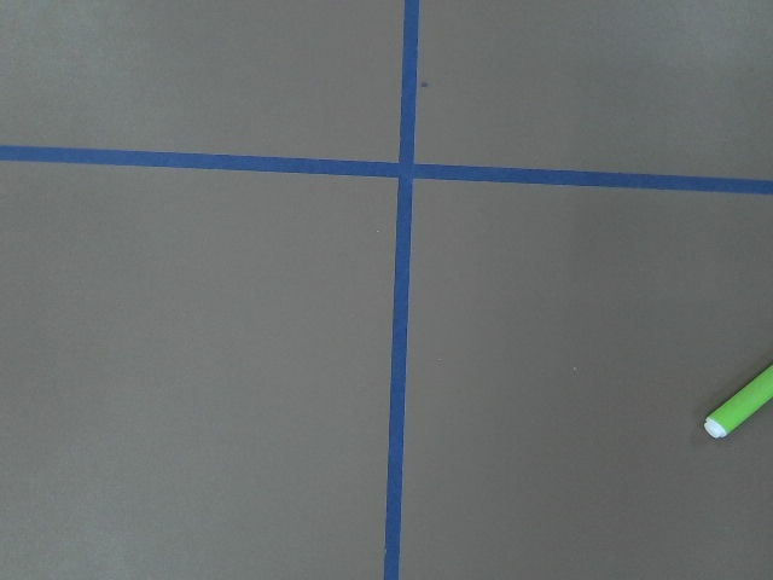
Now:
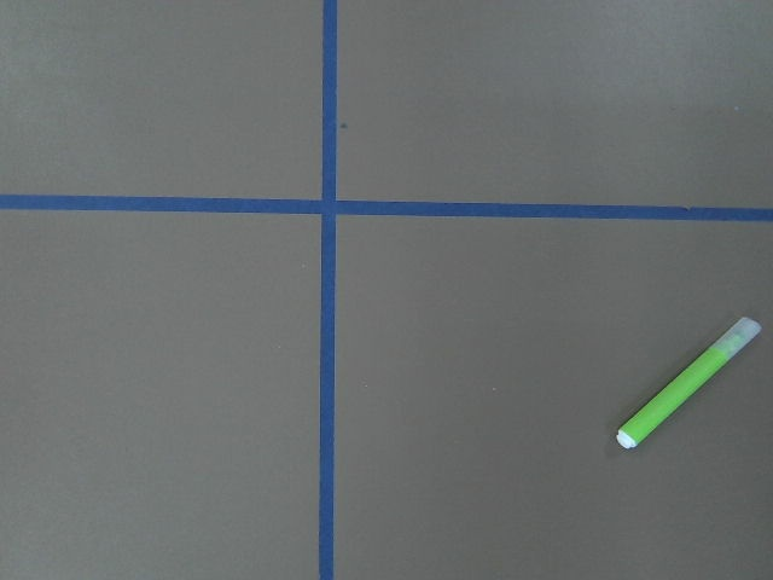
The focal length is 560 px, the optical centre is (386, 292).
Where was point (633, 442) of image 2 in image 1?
[723, 432]
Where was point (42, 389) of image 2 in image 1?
[110, 349]
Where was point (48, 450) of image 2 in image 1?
[115, 411]
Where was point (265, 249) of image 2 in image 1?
[338, 213]
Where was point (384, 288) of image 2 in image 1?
[462, 257]
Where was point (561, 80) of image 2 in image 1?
[659, 39]
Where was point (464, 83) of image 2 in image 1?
[554, 41]
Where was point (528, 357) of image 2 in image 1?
[612, 336]
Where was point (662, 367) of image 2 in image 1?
[757, 353]
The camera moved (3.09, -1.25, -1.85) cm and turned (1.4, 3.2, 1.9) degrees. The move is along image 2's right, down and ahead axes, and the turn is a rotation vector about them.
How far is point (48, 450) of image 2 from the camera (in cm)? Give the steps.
Match in image 1: (115, 411)
Lens distortion: small
With the camera's turn undone = (115, 411) rotated by (-1.4, -3.2, -1.9) degrees = (78, 439)
Shift in x = 78 - 48 = 30 px
Pixels from centre = 78 - 386 = -308 px
Depth = (focal length * move right - pixels from centre * move ahead) / shift = (560 * 3.09 - (-308) * (-1.85)) / 30 = (1730.4 - 569.8) / 30 = 1160.6 / 30 = 38.7 cm
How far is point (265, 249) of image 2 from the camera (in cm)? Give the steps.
Match in image 1: (338, 213)
Lens distortion: small
With the camera's turn undone = (338, 213) rotated by (-1.4, -3.2, -1.9) degrees = (304, 229)
Shift in x = 304 - 265 = 39 px
Pixels from centre = 304 - 386 = -82 px
Depth = (focal length * move right - pixels from centre * move ahead) / shift = (560 * 3.09 - (-82) * (-1.85)) / 39 = (1730.4 - 151.7) / 39 = 1578.7 / 39 = 40.5 cm
